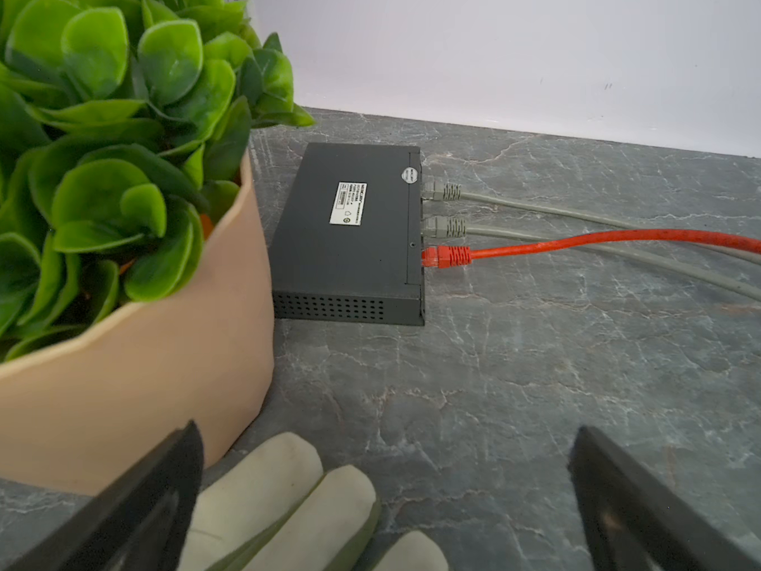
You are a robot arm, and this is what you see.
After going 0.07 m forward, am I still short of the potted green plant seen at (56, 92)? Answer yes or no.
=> no
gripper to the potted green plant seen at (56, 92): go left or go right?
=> Easy: left.
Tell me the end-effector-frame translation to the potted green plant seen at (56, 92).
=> It's 0.075 m left, 0.076 m up and 0.033 m forward.
